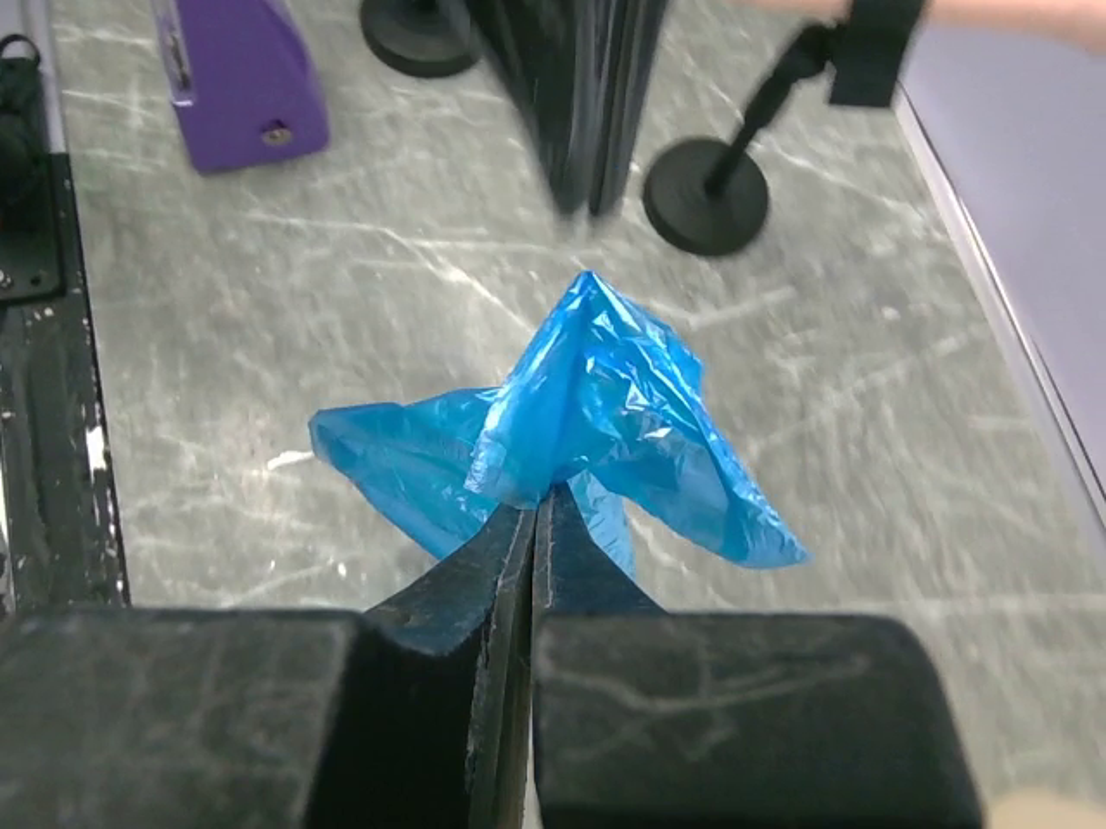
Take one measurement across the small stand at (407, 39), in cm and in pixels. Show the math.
Actual size ≈ 8.1 cm
Opposite edges: (365, 39), (462, 39)
Size in pixels = 462 - 365 = 97 px
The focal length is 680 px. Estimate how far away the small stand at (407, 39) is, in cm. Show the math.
Depth = focal length · actual size / size in pixels = 680 · 8.1 / 97 = 56.8 cm
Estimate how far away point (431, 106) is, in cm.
56.9
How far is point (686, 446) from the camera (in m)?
0.13
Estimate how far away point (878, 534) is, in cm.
52.9
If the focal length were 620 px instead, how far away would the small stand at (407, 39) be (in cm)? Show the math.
Depth = focal length · actual size / size in pixels = 620 · 8.1 / 97 = 51.8 cm
